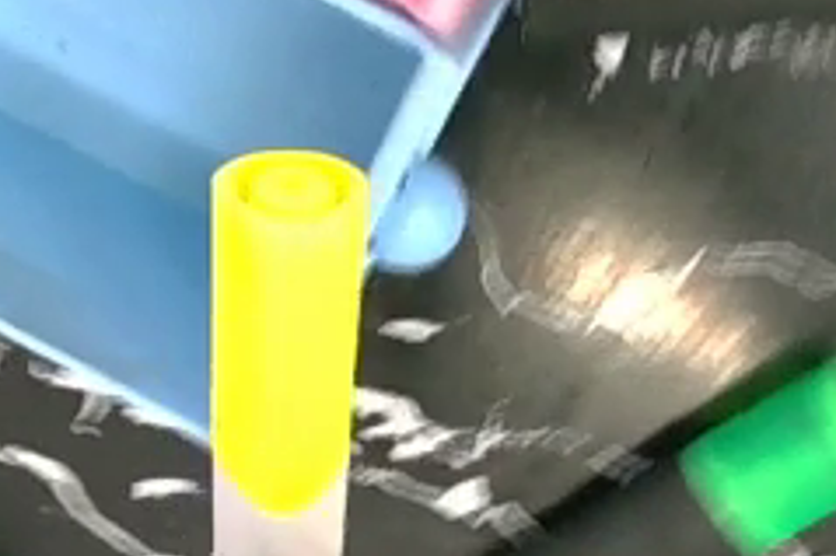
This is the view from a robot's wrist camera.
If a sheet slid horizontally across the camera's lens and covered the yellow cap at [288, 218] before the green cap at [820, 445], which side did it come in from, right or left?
left
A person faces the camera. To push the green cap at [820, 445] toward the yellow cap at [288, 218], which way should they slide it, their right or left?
right
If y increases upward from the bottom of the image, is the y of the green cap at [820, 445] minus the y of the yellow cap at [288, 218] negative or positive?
negative
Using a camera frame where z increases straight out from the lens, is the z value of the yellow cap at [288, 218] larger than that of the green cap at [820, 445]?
no
